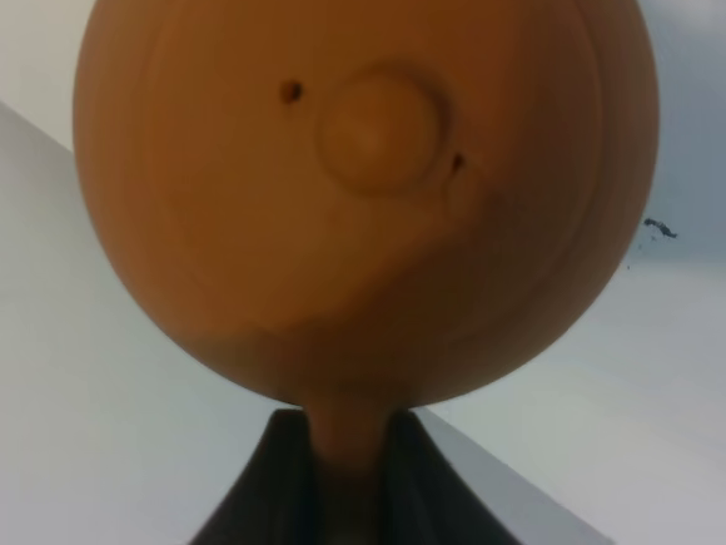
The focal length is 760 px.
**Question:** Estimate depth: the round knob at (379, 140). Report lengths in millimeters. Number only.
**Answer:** 89

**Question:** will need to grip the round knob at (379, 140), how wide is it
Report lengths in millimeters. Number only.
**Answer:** 14

